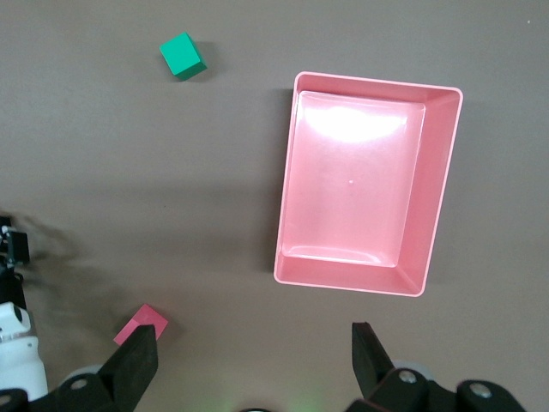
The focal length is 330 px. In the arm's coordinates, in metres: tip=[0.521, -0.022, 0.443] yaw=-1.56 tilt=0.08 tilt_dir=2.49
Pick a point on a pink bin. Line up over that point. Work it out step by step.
Pink bin: pixel (439, 188)
Going straight down, the gripper lands at: (280, 196)
Error right in the picture ≈ 0.247 m
Error up in the picture ≈ 0.023 m
Picture right, in the arm's axes = (cos(yaw), sin(yaw)) = (cos(-1.56), sin(-1.56)) = (0.011, -1.000)
Picture up, in the arm's axes = (-sin(yaw), cos(yaw)) = (1.000, 0.011)
Move = error right × picture right + error up × picture up = 0.247 × (0.011, -1.000) + 0.023 × (1.000, 0.011) = (0.026, -0.247) m
New position = tip + move = (0.521, -0.022) + (0.026, -0.247) = (0.547, -0.269) m
Distance to move = √(0.026² + (-0.247)²) = 0.248 m
Already lined up (within 0.02 m)? 0.248 ≥ 0.02, so no
